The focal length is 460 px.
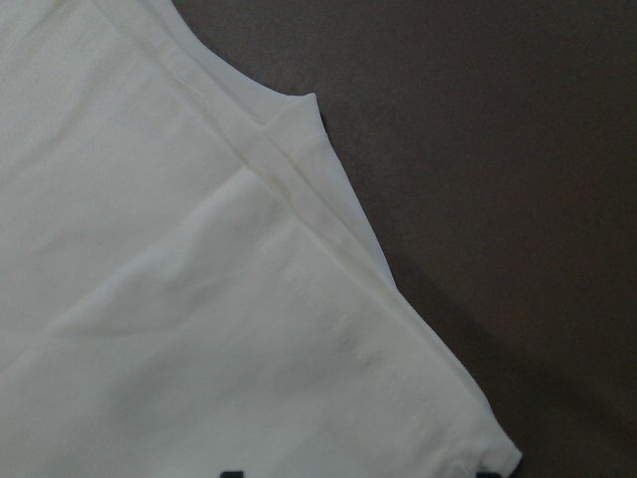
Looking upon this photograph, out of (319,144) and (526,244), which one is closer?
(526,244)

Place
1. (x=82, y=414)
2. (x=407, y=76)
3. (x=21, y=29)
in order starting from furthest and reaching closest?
(x=21, y=29) > (x=407, y=76) > (x=82, y=414)

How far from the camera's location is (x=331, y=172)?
197 mm

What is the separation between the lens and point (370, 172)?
0.196 metres

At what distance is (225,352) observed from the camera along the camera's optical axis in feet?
0.597

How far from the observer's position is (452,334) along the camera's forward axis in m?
0.167

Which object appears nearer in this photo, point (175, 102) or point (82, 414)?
point (82, 414)

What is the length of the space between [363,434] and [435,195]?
95 mm

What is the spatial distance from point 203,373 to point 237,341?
0.018 metres

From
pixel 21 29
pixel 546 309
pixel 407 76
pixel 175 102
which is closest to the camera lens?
pixel 546 309

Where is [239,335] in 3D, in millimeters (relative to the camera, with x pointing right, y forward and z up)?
(-32, 183, -39)

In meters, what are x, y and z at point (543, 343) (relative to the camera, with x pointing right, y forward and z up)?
(0.078, 0.160, -0.037)

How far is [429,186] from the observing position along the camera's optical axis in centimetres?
18.8

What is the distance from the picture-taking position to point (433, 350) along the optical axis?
16.6 cm

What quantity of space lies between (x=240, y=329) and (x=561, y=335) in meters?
0.118

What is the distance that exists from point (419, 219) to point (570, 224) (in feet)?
0.182

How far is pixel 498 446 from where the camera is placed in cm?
15.2

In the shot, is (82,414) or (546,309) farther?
(82,414)

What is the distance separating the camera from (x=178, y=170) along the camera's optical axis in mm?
215

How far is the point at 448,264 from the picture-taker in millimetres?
176

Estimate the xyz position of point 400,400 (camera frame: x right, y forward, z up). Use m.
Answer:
(0.029, 0.163, -0.058)

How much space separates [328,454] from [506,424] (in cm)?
6.1

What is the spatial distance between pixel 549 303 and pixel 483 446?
0.055 metres
